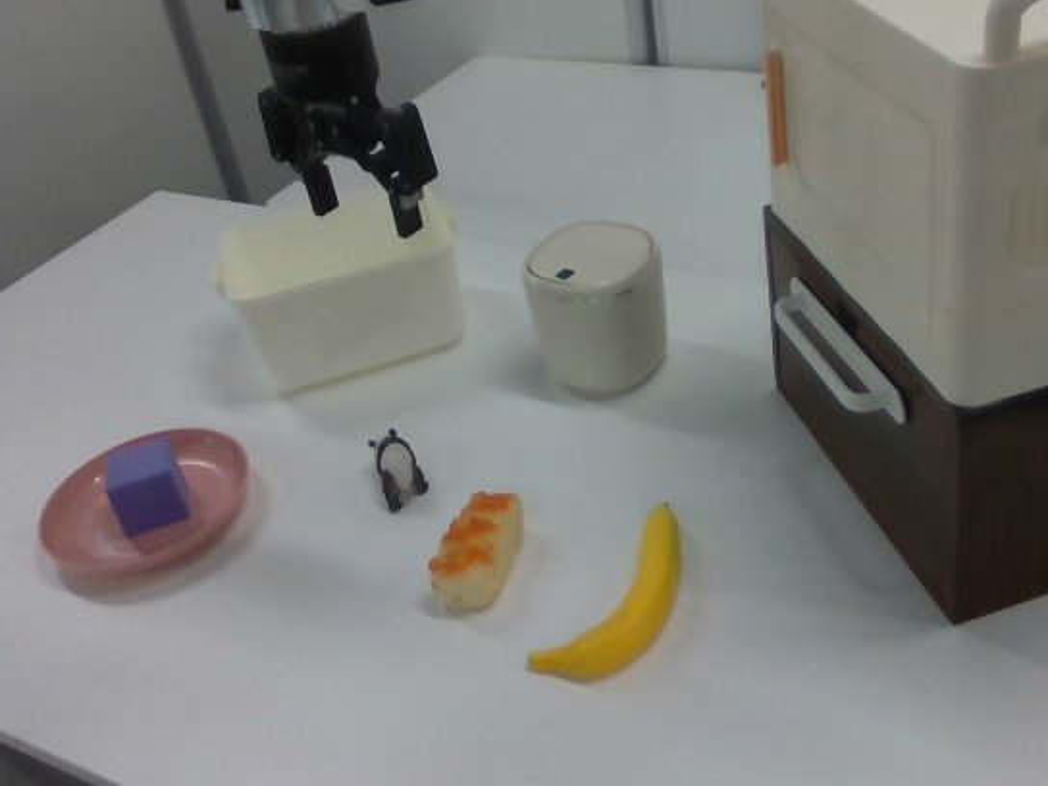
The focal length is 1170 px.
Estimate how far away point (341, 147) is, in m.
0.86
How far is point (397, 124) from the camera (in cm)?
81.9
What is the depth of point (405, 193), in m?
0.86
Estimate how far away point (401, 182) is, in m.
0.84
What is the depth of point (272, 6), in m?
0.77
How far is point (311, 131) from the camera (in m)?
0.86
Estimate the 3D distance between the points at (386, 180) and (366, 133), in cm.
3.6
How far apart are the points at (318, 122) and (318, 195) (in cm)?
8.1
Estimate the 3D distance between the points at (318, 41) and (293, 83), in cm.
3.8
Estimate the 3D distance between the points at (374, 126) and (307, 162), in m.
0.08
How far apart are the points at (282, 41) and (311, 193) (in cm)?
14.5
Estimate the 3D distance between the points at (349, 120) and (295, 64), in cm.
5.7
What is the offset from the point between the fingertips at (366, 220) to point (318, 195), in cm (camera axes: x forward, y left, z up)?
1.0, 4.0, 2.1
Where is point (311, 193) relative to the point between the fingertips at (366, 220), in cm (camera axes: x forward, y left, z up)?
0.4, 4.5, 2.1
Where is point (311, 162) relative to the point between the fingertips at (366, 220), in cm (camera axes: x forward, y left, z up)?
-0.2, 4.3, 4.5
